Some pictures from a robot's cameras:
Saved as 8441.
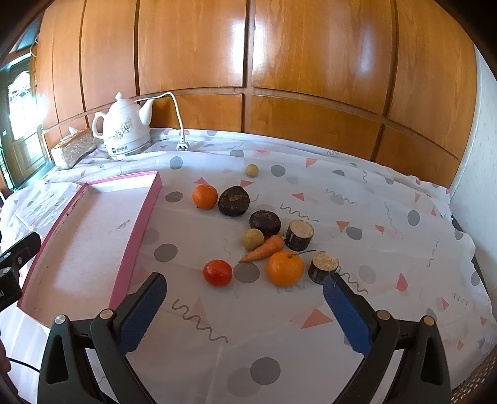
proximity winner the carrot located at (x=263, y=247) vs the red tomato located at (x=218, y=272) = red tomato
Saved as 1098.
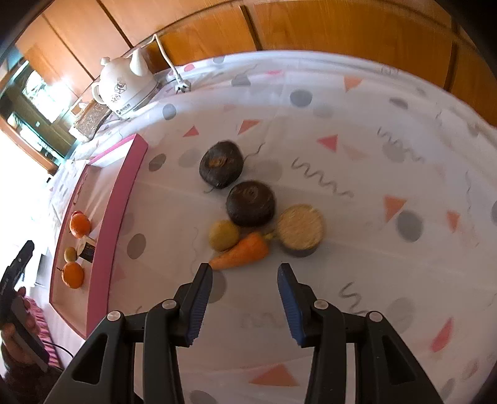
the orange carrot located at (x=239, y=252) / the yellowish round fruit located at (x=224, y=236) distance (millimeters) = 18
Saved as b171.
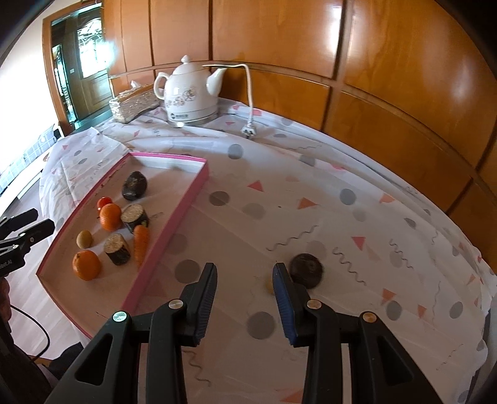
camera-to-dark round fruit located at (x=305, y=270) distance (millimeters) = 200
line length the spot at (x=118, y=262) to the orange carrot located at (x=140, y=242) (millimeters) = 43
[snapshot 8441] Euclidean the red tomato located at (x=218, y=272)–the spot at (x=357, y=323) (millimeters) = 147
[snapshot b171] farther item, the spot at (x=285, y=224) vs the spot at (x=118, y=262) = spot at (x=285, y=224)
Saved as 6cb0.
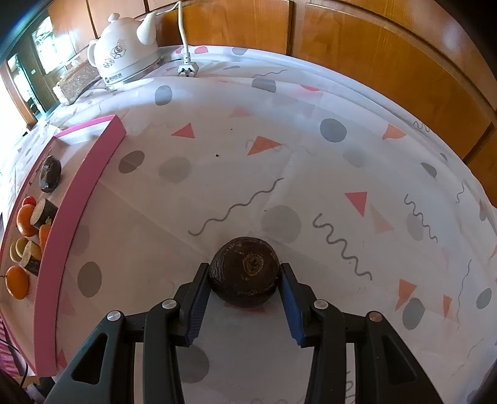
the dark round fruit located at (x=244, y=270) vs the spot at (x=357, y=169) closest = dark round fruit located at (x=244, y=270)
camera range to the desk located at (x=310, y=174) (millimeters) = 162
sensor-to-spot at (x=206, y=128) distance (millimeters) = 185
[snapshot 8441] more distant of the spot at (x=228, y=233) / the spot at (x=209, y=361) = spot at (x=228, y=233)
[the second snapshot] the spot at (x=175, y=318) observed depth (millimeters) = 70
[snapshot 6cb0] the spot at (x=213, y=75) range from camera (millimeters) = 248
